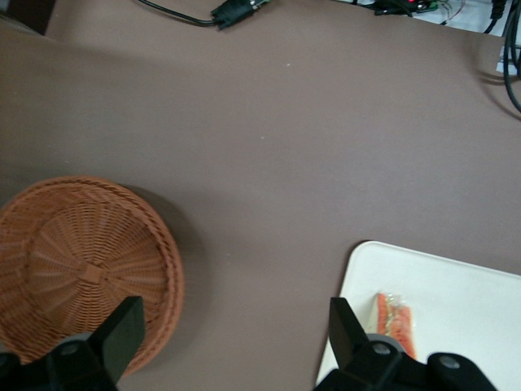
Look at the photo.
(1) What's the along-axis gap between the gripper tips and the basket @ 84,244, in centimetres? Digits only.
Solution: 30.0
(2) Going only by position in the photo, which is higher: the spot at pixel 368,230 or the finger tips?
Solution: the spot at pixel 368,230
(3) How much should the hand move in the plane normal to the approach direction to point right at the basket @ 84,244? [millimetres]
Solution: left: 252 and down: 65
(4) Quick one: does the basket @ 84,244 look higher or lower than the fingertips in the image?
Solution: higher
